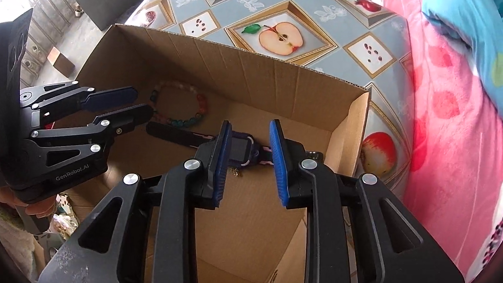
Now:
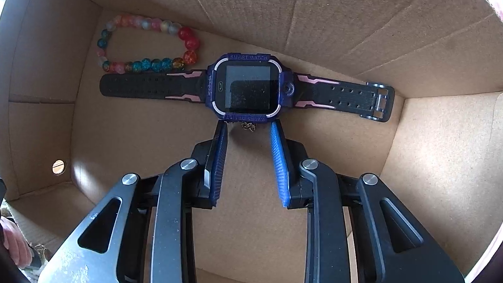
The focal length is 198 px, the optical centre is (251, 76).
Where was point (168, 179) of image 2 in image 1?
on the gripper
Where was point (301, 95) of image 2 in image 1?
[260, 158]
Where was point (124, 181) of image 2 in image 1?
on the gripper
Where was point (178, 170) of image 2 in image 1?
on the gripper
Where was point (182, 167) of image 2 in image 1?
on the gripper
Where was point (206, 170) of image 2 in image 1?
on the gripper
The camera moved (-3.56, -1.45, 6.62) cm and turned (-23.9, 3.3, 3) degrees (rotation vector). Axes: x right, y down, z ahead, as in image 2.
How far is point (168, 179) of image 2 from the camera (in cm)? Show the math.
Same point in image 1: it moves with the camera, so can't triangulate
Depth by eye ≈ 6.4 cm
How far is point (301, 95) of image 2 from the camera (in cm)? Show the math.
Same point in image 1: (260, 158)
Lens distortion: too large to triangulate
Depth by eye ≈ 13.9 cm
